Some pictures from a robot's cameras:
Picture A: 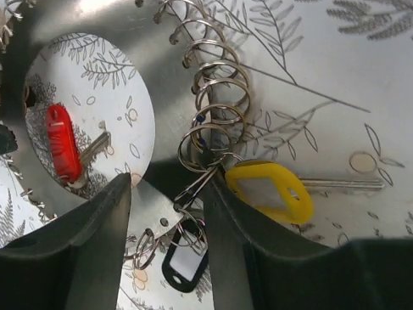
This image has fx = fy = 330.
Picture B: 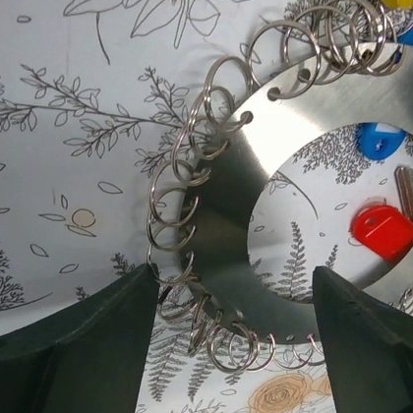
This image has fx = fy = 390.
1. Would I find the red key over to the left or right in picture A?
left
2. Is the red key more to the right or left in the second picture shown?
right
